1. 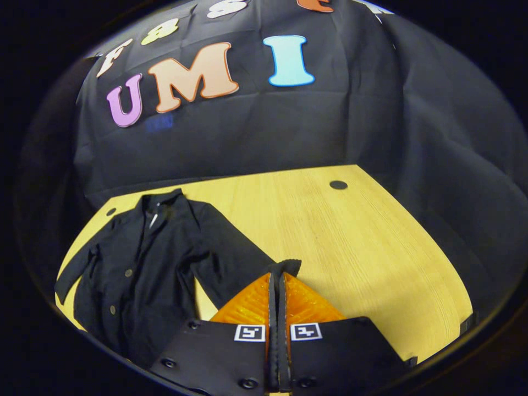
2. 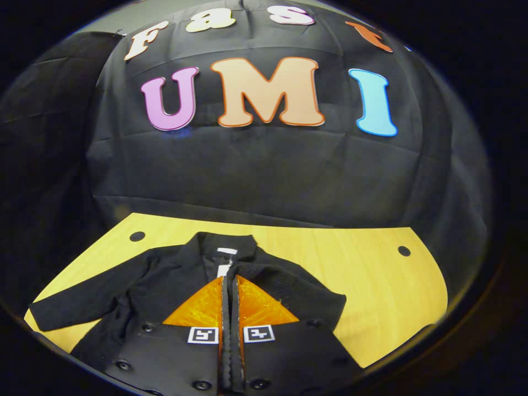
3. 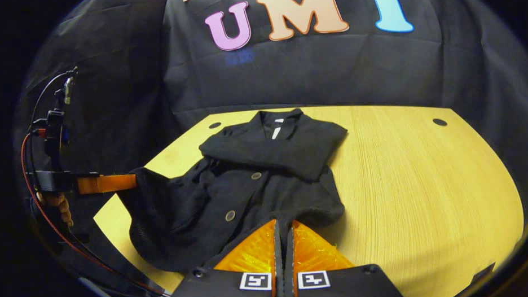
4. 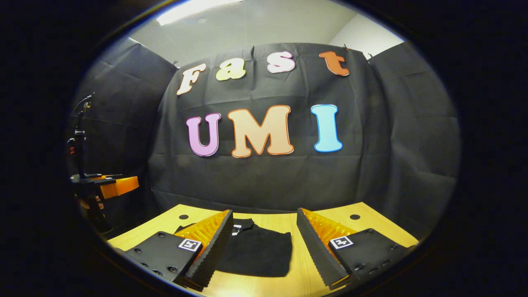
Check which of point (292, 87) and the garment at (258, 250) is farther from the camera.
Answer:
Point (292, 87).
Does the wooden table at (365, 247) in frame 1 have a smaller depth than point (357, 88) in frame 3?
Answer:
Yes.
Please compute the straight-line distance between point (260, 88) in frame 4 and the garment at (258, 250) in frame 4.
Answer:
91 cm.
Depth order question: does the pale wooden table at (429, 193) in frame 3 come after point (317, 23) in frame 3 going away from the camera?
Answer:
No.
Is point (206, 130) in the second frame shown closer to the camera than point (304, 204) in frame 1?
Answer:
No.
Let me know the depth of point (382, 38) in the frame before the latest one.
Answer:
51 cm.
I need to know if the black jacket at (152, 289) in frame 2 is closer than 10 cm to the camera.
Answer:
No.
